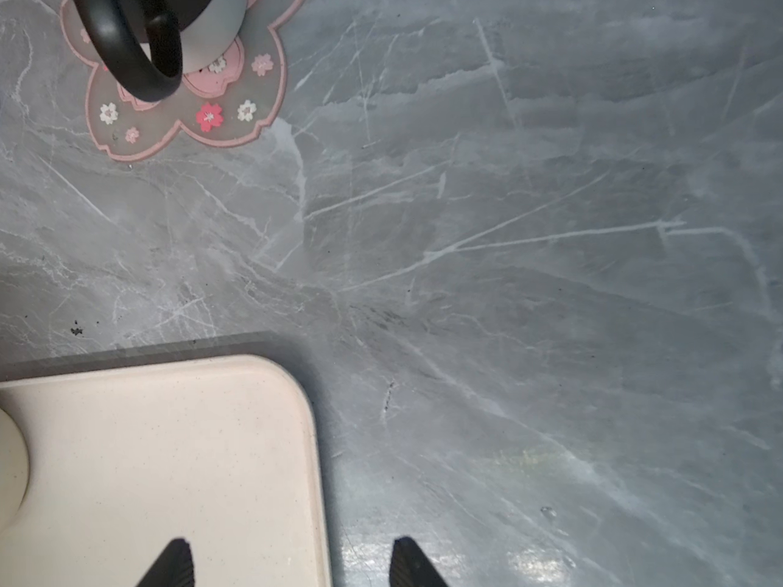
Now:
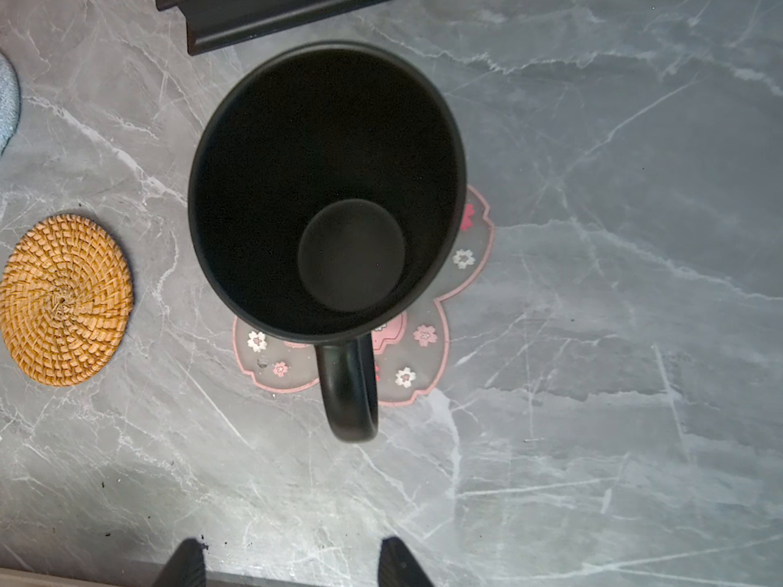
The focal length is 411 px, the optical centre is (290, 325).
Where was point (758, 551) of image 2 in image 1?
[583, 197]
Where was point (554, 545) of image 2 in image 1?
[398, 242]
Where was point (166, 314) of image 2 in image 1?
[26, 113]
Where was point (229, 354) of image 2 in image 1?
[86, 136]
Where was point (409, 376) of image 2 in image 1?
[250, 108]
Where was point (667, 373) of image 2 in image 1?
[489, 44]
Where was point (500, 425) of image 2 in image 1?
[340, 137]
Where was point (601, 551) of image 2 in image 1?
[440, 236]
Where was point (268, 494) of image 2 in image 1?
[132, 264]
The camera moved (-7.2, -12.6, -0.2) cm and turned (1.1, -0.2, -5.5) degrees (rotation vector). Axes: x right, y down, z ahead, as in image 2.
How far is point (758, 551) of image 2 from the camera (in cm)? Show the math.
Same point in image 1: (583, 197)
Lens distortion: small, but non-square pixels can throw off triangulation
Depth by eye: about 17.6 cm
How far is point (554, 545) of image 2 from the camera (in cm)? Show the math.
Same point in image 1: (398, 242)
Lens distortion: small, but non-square pixels can throw off triangulation
Depth by eye: about 19.6 cm
